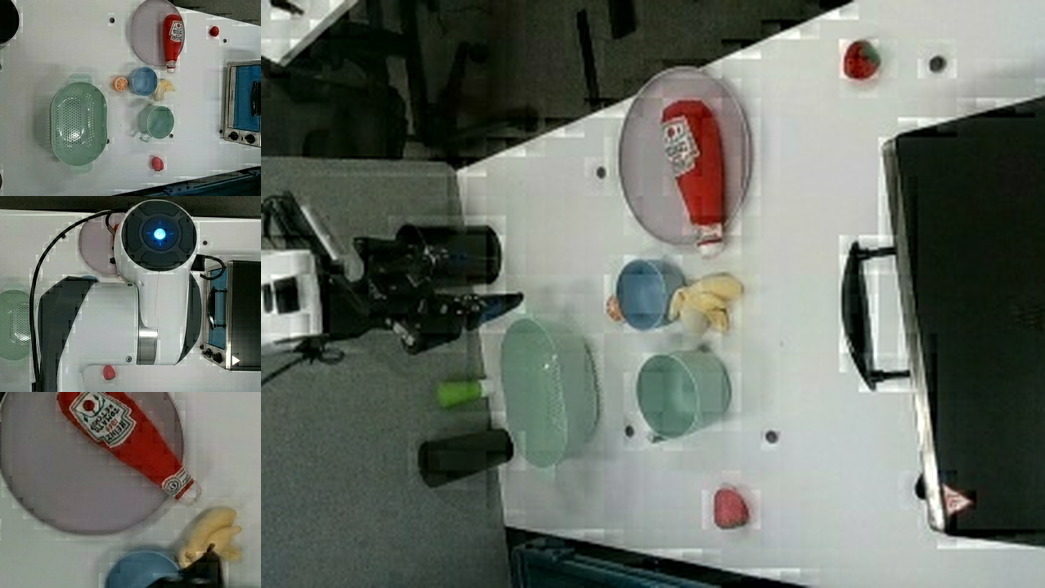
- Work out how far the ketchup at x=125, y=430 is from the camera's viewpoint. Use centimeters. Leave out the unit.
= 50.8
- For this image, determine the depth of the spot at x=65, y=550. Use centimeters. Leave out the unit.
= 58.1
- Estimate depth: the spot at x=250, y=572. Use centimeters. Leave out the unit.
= 53.5
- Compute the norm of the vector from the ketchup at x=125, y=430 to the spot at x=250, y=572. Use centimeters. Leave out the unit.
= 24.6
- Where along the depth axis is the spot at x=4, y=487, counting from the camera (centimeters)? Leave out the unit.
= 59.0
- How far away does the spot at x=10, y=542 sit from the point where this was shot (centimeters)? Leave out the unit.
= 58.9
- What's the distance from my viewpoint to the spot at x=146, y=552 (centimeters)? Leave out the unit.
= 56.3
